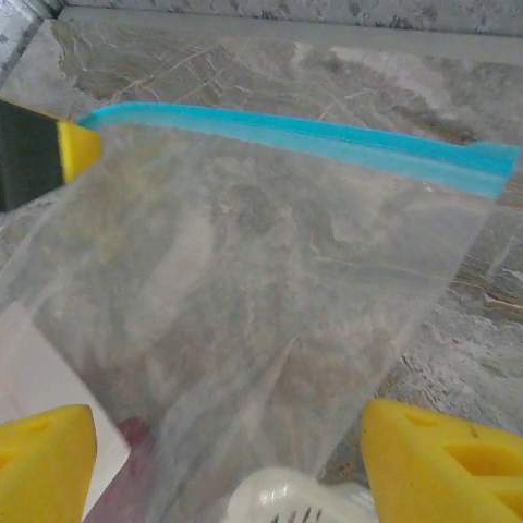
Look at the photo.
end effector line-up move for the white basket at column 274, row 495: 0.015 metres to the right, then 0.053 metres down.
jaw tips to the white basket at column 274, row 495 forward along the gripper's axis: 0.021 metres.
